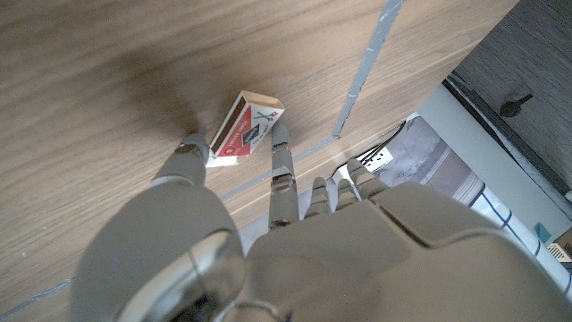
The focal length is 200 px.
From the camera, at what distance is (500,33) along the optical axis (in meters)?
1.076

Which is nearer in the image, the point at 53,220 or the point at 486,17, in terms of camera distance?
the point at 53,220

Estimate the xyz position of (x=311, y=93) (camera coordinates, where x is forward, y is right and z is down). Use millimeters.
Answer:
(174, 26, -59)

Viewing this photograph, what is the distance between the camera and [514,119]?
1.226 m

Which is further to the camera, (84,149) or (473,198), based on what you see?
(473,198)

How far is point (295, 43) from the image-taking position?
0.399ft

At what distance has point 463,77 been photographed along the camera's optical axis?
1368mm

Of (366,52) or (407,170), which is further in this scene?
(407,170)

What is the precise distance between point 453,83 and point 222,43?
6.265 ft

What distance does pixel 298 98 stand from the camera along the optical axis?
0.560ft

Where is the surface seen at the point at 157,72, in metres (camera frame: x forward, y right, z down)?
(0.095, -0.059, -0.042)

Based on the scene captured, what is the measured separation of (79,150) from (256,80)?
0.106 meters

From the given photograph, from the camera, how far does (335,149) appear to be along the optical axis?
14.10 inches

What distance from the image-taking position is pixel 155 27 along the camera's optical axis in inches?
3.17

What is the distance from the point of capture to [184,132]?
0.137 m

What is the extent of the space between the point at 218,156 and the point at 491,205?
698mm

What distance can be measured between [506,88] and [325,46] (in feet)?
5.616

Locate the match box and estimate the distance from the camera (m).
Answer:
(246, 130), 0.148 m
